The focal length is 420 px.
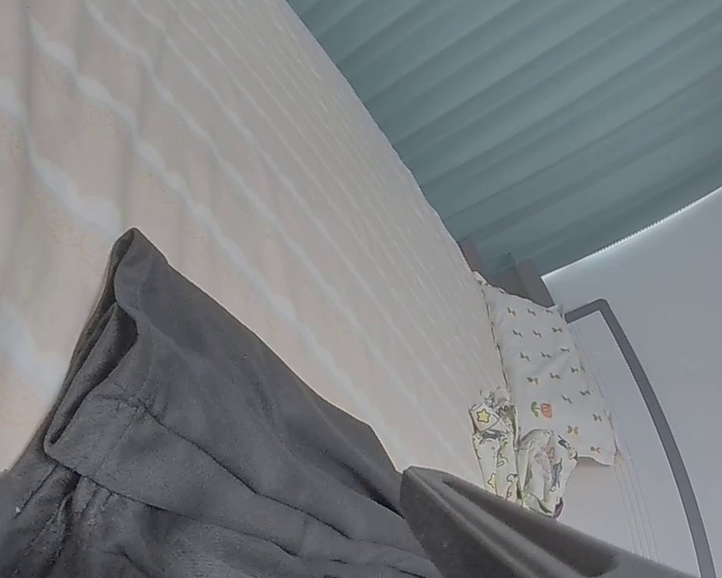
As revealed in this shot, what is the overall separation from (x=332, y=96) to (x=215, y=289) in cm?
75.0

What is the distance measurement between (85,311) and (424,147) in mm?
1719

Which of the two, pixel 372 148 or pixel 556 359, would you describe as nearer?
pixel 372 148

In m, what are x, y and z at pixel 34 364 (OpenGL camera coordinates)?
(-0.113, -0.029, -0.118)

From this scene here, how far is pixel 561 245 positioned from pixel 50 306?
7.312 ft

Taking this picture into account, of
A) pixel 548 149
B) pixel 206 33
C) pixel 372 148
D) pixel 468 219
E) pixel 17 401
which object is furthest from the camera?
pixel 468 219

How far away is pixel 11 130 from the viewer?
0.135 m

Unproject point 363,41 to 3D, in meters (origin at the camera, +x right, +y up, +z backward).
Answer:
(0.059, 0.887, -1.444)

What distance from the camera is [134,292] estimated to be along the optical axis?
0.162m

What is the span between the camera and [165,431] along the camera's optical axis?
144 millimetres

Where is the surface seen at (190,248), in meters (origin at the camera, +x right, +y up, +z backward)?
(-0.099, 0.024, -0.235)

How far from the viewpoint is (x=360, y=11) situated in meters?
1.372

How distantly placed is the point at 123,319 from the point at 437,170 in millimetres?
1769

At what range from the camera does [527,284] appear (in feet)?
6.495

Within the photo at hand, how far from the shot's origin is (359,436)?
30.4 centimetres

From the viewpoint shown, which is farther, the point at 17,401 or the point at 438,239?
the point at 438,239

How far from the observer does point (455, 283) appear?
3.845ft

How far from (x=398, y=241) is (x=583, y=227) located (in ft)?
5.238

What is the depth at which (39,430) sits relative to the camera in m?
0.111

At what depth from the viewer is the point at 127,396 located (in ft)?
0.434

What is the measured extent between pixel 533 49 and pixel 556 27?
122mm

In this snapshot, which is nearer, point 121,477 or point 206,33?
point 121,477

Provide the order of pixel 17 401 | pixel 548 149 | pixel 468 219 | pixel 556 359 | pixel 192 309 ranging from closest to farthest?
pixel 17 401 → pixel 192 309 → pixel 556 359 → pixel 548 149 → pixel 468 219
